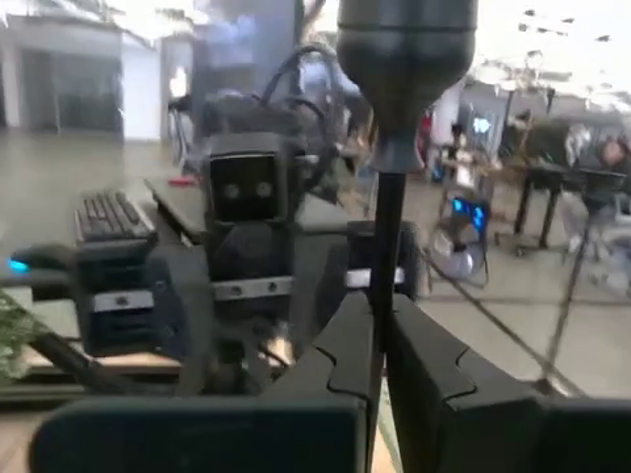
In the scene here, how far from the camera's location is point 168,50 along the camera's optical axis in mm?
4472

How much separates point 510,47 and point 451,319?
309.8cm

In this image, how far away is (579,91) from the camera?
4283mm

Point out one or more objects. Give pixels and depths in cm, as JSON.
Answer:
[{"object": "black candle stick holder", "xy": [388, 197], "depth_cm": 9.2}]

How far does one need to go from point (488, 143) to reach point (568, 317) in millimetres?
2171

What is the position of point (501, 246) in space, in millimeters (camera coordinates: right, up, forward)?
(2054, -108, 4613)

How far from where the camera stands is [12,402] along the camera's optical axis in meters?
0.533

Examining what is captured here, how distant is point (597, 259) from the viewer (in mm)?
3903

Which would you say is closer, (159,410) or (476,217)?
(159,410)

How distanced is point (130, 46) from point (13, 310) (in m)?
4.800

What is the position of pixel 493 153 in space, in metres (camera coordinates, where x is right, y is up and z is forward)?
(1.928, 0.902, 4.527)

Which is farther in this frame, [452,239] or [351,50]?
[452,239]

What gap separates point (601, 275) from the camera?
12.717 feet

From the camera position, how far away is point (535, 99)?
436.4 centimetres

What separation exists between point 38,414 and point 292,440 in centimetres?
63.1

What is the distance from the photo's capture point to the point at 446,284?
3.500m

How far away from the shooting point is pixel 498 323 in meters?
2.887

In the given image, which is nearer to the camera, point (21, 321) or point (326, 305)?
point (326, 305)
